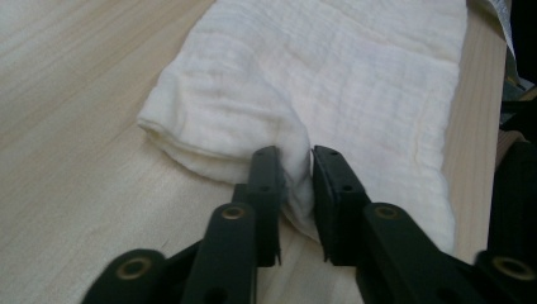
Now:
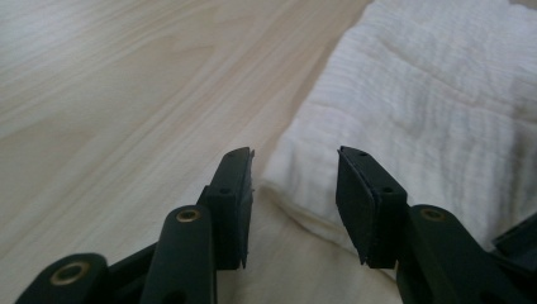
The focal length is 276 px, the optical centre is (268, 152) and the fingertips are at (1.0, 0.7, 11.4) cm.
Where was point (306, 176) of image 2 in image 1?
[192, 110]
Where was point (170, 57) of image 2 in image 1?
out of view
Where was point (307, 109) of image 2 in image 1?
[192, 39]
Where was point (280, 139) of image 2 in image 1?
[161, 75]
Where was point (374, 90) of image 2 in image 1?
[271, 20]
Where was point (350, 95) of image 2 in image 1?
[238, 19]
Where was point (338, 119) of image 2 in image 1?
[223, 43]
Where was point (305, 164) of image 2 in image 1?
[191, 97]
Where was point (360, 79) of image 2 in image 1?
[255, 8]
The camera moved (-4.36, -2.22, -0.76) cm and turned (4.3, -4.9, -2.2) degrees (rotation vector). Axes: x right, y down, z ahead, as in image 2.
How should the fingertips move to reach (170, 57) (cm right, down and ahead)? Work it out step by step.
In image 1: out of view, so can't triangulate
Estimated depth ~ 15.2 cm
Right of the camera = (x - centre x) * depth / focal length = (170 - 268) * 15.2 / 276 = -5.4 cm
Down from the camera = (y - centre y) * depth / focal length = (57 - 152) * 15.2 / 276 = -5.2 cm
Offset = (right, down, depth) - fingertips = (-5.4, -5.2, 15.2) - (1.0, 0.7, 11.4) = (-6.4, -5.9, 3.8) cm
Between the fingers? no
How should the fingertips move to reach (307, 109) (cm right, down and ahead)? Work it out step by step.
In image 1: (192, 39)
Lens distortion: small
Without the rotation = (192, 39) rotated by (-4.3, 4.9, 2.2) degrees = (222, 62)
Disparity in x = 222 - 307 = -85 px
Pixels from centre = 222 - 268 = -46 px
Depth = (focal length * move right - pixels from centre * move ahead) / disparity = (276 * (-4.36) - (-46) * (-0.76)) / (-85) = (-1203.36 - 34.96) / (-85) = -1238.32 / (-85) = 14.6 cm
Right of the camera = (x - centre x) * depth / focal length = (307 - 268) * 14.6 / 276 = 2.1 cm
Down from the camera = (y - centre y) * depth / focal length = (109 - 152) * 14.6 / 276 = -2.3 cm
Offset = (right, down, depth) - fingertips = (2.1, -2.3, 14.6) - (1.0, 0.7, 11.4) = (1.1, -3.0, 3.2) cm
Between the fingers? no
